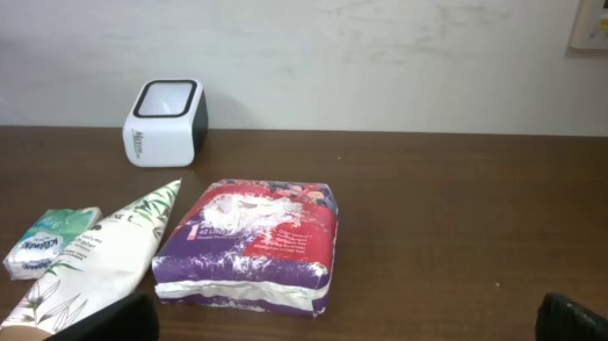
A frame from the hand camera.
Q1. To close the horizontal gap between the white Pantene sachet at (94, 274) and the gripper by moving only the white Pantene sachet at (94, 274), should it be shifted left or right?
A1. right

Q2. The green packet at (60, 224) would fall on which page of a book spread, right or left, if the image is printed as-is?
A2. left

